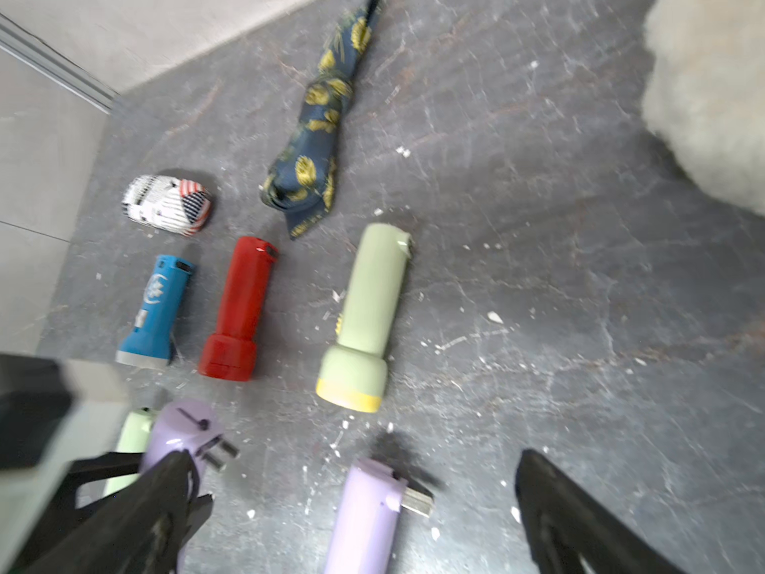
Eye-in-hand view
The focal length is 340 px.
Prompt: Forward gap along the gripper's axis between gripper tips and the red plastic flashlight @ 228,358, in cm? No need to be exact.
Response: 16

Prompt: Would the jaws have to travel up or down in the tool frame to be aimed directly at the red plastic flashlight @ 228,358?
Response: down

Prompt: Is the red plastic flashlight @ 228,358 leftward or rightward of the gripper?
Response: left

